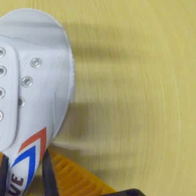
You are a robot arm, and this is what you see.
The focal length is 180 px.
Q: For this image, determine the depth of the tabletop near (141,98).
A: 19.8 centimeters
Q: Please determine how far apart the tabletop near (141,98) and the spot at (101,145) are.
A: 7.0 centimeters
Q: What's the distance to the spot at (101,145) from the camera position?
A: 17.6 centimeters
Q: please estimate depth for the spot at (125,164)
A: 18.1 centimeters
Q: How far off is the spot at (167,92) from whoever took this picture?
A: 21.2 centimeters
